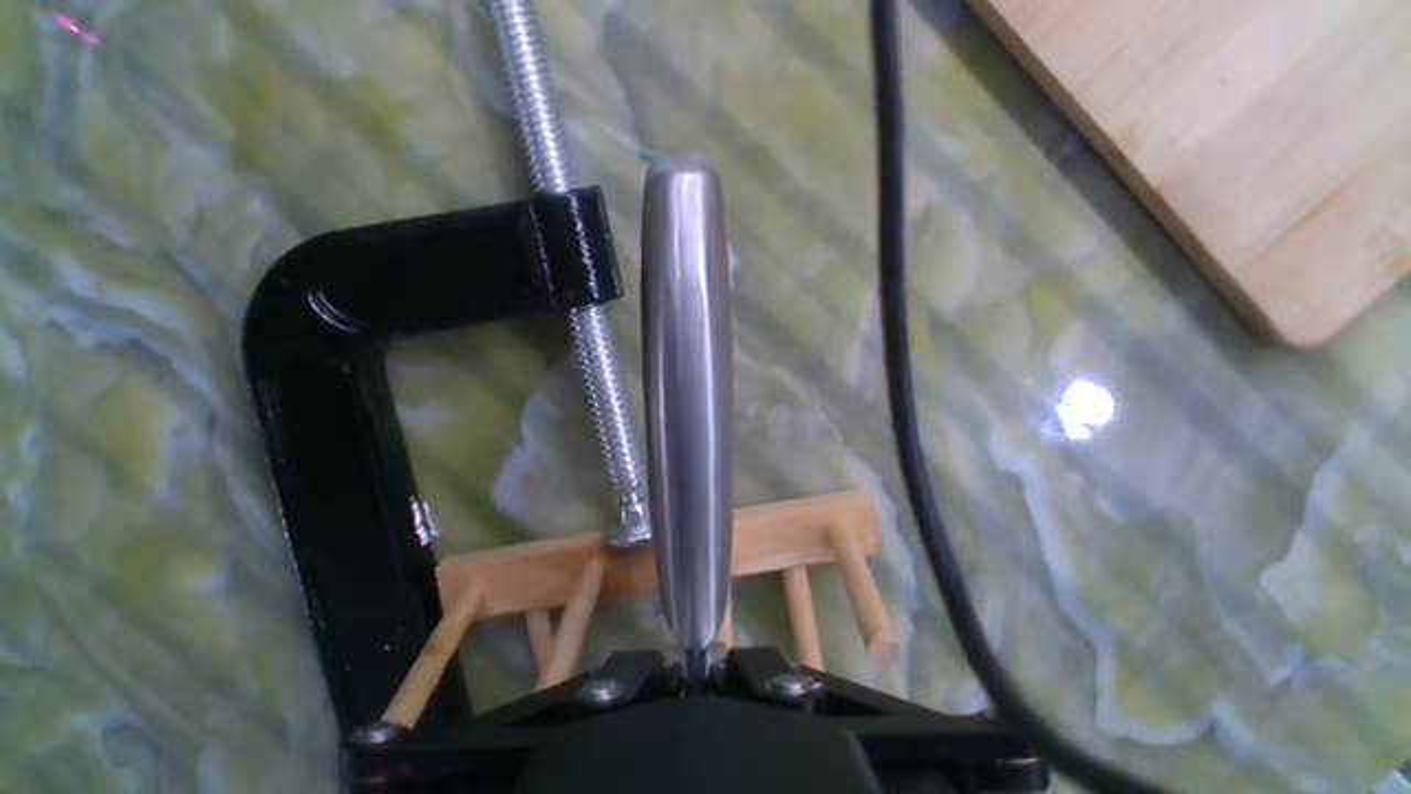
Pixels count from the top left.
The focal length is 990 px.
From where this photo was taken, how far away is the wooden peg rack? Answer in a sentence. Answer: The range from the camera to the wooden peg rack is 349 millimeters.
